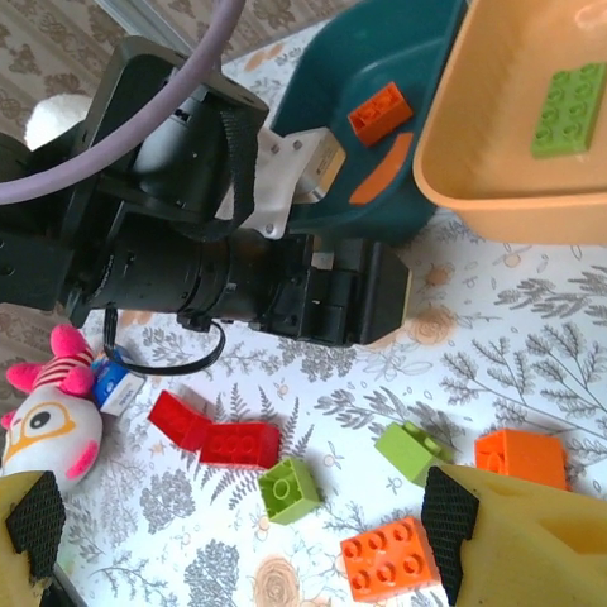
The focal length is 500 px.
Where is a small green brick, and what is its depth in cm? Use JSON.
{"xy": [569, 113], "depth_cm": 31.3}
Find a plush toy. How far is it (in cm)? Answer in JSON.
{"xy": [55, 429], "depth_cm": 48.7}
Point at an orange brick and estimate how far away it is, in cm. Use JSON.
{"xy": [387, 110], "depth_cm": 42.4}
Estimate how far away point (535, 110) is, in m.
0.35
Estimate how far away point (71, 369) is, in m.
0.54
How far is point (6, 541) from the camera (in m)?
0.07
